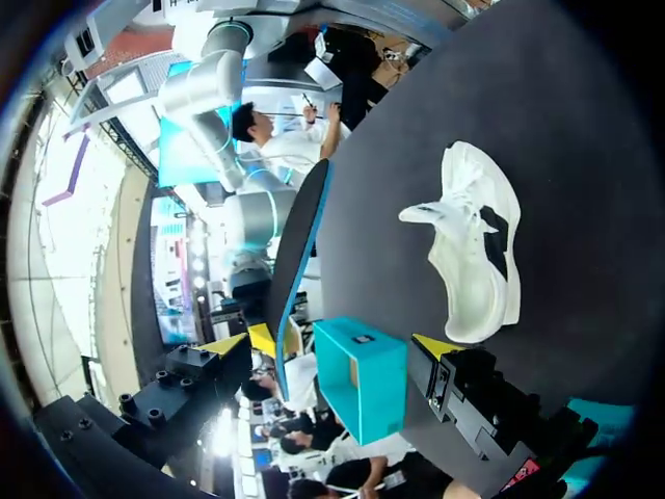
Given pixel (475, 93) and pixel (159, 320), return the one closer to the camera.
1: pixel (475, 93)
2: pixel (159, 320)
1
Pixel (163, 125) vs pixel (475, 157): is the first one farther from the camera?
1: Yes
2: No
1
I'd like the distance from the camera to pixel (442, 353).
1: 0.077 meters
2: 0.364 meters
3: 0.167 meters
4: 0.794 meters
1
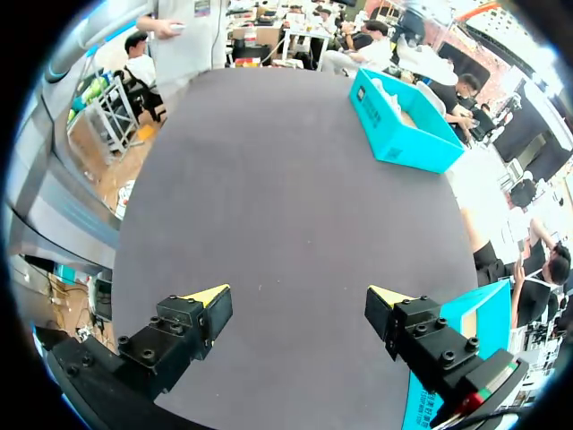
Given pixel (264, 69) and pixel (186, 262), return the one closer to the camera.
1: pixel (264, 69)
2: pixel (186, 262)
2
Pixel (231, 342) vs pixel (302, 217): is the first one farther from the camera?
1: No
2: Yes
1
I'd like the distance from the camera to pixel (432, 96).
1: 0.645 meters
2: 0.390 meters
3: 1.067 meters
3
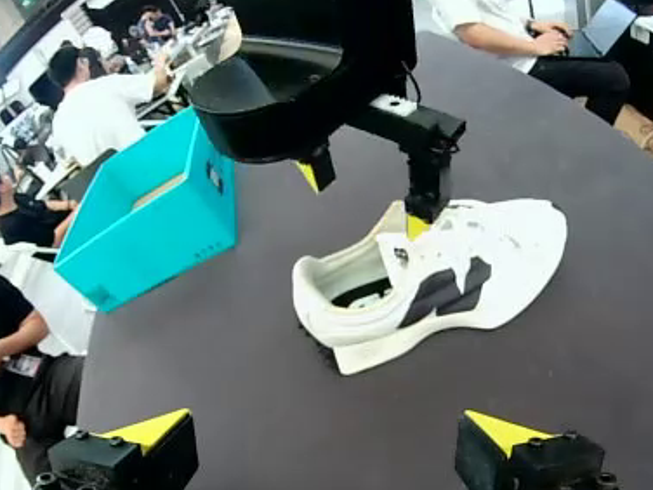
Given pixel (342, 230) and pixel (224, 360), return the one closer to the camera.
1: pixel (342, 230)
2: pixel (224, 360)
2
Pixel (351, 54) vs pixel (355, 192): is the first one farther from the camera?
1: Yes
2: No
2
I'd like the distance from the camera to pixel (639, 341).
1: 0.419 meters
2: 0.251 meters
2
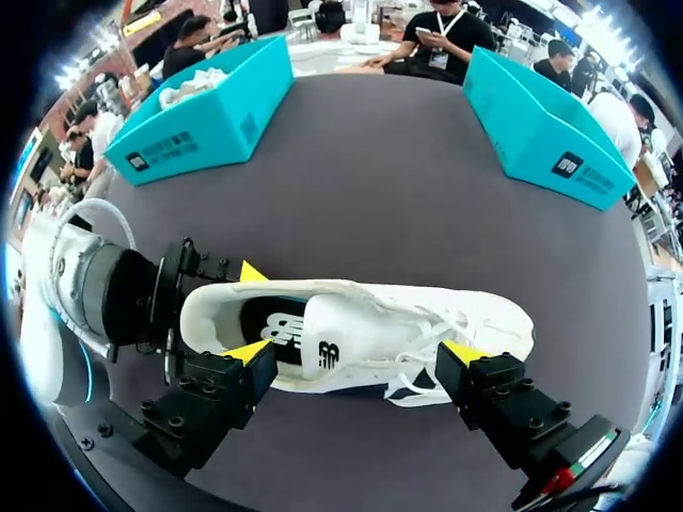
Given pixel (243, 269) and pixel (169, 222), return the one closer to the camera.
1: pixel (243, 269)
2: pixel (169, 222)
1
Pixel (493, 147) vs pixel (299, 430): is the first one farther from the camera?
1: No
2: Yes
2
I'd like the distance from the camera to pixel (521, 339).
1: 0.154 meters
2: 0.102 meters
1
